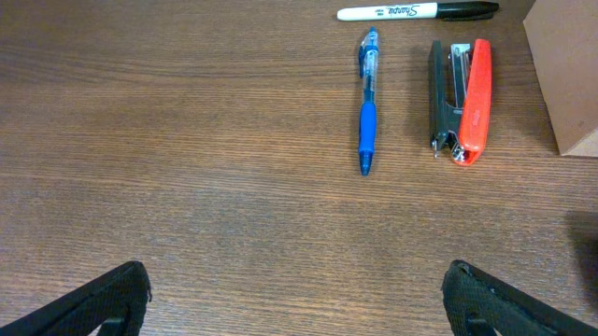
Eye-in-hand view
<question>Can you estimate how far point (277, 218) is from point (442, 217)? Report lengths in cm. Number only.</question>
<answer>10</answer>
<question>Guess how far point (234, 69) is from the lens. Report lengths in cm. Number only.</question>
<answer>27</answer>
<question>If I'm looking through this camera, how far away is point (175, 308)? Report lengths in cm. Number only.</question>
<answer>18</answer>
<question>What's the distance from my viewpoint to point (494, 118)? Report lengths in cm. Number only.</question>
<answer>22</answer>
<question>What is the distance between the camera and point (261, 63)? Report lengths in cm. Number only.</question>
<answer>27</answer>
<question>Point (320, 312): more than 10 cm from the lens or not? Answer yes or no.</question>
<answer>Yes</answer>
